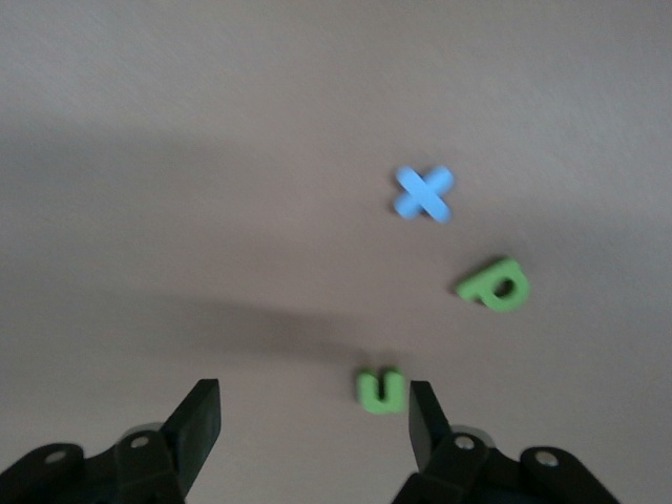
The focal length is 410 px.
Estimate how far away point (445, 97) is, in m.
0.185
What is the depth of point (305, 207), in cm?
19.6
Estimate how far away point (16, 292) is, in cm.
20.5
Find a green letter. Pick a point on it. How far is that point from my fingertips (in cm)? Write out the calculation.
Where the fingertips would meet: at (313, 410), depth ≈ 16.4 cm
Green letter: at (505, 275), depth ≈ 19.8 cm
Ahead = object depth − fingertip depth = 19.8 − 16.4 = 3.4 cm
Right of the fingertips ≈ 9.2 cm
Down from the fingertips ≈ -5.3 cm
Distance = √(ahead² + right² + down²) = √(3.4² + 9.2² + (-5.3)²) = 11.1 cm
